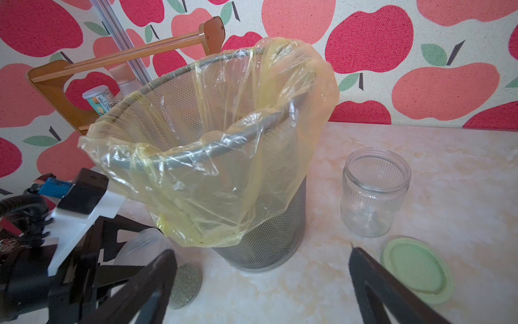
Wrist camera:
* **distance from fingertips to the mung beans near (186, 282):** 0.257 meters
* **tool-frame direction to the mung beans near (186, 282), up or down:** down
